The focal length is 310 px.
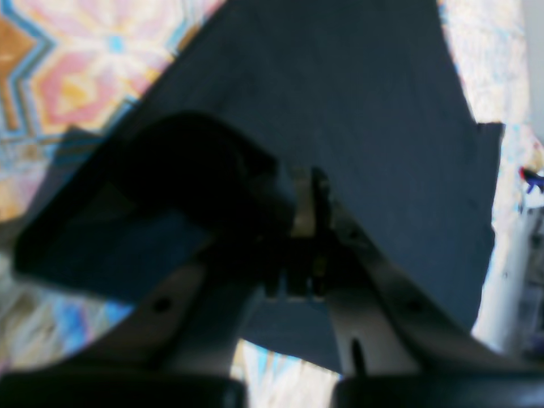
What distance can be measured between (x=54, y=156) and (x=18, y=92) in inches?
0.97

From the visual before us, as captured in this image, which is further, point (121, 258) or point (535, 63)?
point (535, 63)

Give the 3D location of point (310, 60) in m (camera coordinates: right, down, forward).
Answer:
(0.027, -0.099, 0.213)

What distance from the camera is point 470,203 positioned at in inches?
19.12

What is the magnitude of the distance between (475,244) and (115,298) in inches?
23.29

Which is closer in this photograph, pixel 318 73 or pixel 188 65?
pixel 188 65

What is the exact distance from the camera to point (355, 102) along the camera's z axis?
0.826 ft

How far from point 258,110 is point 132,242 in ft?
0.342

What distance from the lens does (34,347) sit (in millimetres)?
127

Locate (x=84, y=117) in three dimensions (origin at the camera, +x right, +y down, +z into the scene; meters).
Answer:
(-0.076, -0.035, 0.132)

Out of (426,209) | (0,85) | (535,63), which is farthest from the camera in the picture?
(535,63)

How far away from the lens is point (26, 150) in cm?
12.1

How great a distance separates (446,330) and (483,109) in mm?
545

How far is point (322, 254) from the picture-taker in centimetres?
9.7

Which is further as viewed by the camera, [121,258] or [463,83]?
[463,83]

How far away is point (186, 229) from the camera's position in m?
0.148

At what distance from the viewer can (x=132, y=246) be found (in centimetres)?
13.3

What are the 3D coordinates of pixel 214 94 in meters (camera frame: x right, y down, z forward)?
(-0.030, -0.059, 0.169)

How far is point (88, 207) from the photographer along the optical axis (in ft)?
0.401

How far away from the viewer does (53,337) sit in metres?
0.130

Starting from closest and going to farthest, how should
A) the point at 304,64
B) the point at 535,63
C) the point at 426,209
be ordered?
1. the point at 304,64
2. the point at 426,209
3. the point at 535,63

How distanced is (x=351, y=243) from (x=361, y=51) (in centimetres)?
22.1

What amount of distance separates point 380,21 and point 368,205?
16.2 cm
